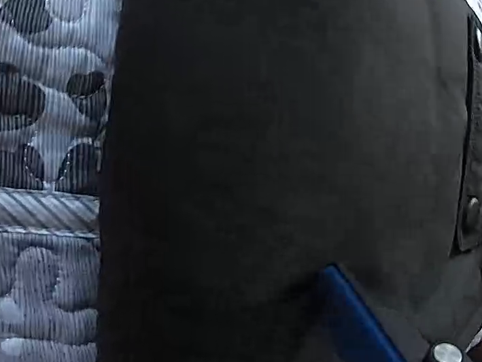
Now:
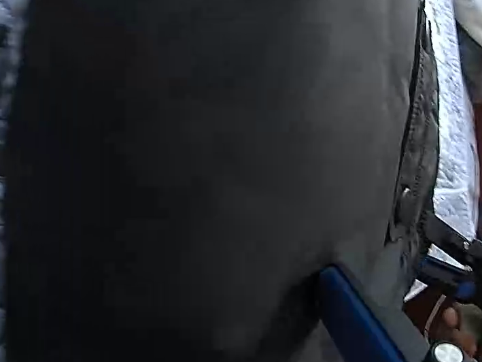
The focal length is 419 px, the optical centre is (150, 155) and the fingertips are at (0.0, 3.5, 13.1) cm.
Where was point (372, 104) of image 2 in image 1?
[416, 116]
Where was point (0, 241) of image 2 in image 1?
[97, 251]
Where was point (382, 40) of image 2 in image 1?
[425, 54]
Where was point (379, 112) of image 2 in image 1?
[427, 124]
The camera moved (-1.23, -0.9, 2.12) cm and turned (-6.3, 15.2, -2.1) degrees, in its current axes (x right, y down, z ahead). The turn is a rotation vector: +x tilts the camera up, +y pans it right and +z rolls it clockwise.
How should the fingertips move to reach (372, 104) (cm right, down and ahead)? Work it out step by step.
In image 1: (416, 116)
Lens distortion: too large to triangulate
Depth by eye ~ 12.3 cm
Right of the camera ~ 7.3 cm
Down from the camera ~ -1.7 cm
Offset = (right, down, depth) - fingertips = (7.3, -1.7, 12.3) - (0.0, 3.5, 13.1) = (7.3, -5.2, -0.8) cm
Would the fingertips close on that exact spot? no
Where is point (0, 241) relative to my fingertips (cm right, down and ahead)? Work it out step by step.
In image 1: (97, 251)
Lens distortion: large, but it has little effect on this depth
Corrected for the turn = (97, 251) rotated by (6.3, -15.2, 2.1) degrees = (-24, 204)
Parallax in y = 204 - 241 = -37 px
Pixels from centre = 204 - 155 = 49 px
Depth = (focal length * move down - pixels from centre * move ahead) / parallax = (419 * (-0.9) - 49 * 2.12) / (-37) = (-377.1 - 103.88) / (-37) = -480.98 / (-37) = 13.0 cm
Right of the camera ~ -5.0 cm
Down from the camera ~ 2.8 cm
Offset = (right, down, depth) - fingertips = (-5.0, 2.8, 13.0) - (0.0, 3.5, 13.1) = (-5.0, -0.7, -0.1) cm
Would the fingertips close on that exact spot? maybe
